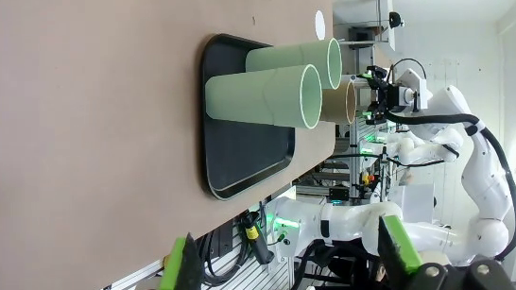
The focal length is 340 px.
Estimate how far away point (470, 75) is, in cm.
351.3
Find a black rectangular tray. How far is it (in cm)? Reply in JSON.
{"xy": [243, 153], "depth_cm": 61.3}
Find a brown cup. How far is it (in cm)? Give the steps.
Location: (337, 101)
Edge pixels: (336, 123), (340, 85)
Apparent size = √((340 − 336)² + (123 − 85)²) = 38 px
Real size ≈ 7.5 cm
Distance = focal length × real size ÷ apparent size = 340 × 7.5 ÷ 38 = 67.1 cm
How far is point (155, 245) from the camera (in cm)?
39.4
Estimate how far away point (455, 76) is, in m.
3.566
